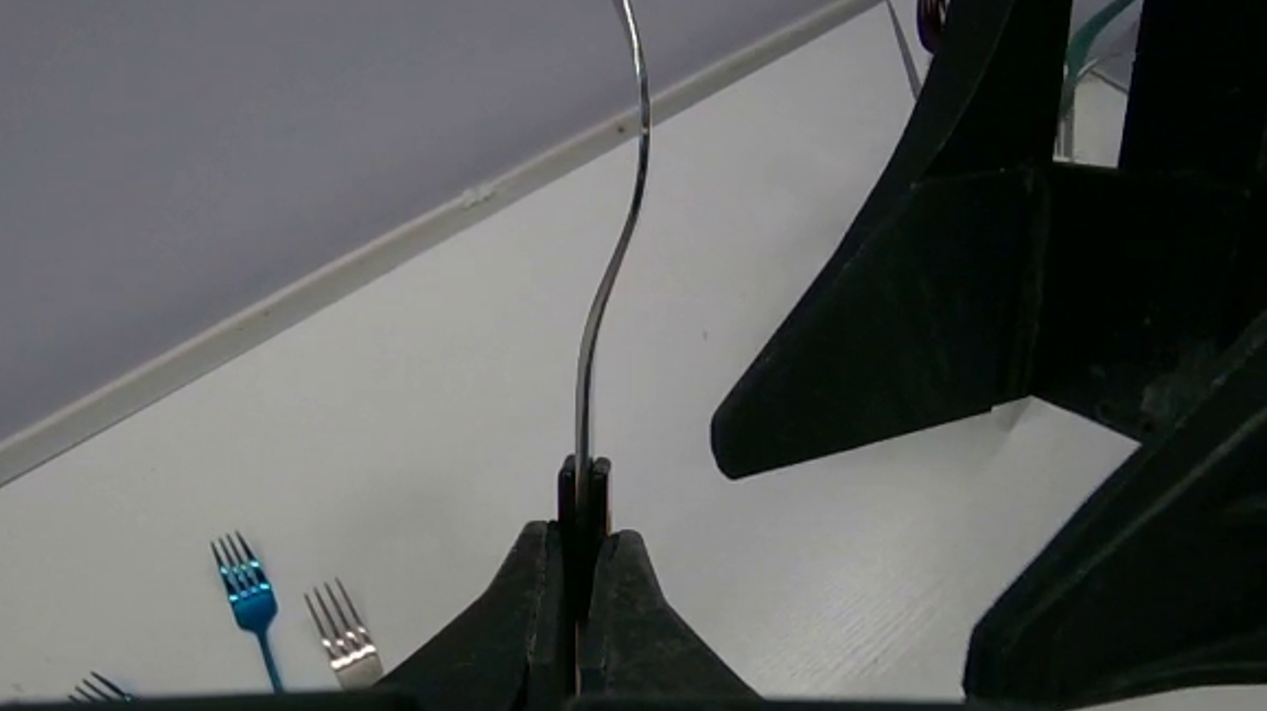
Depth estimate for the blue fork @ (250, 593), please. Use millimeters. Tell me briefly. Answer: The blue fork @ (250, 593) sits about 493 millimetres away.
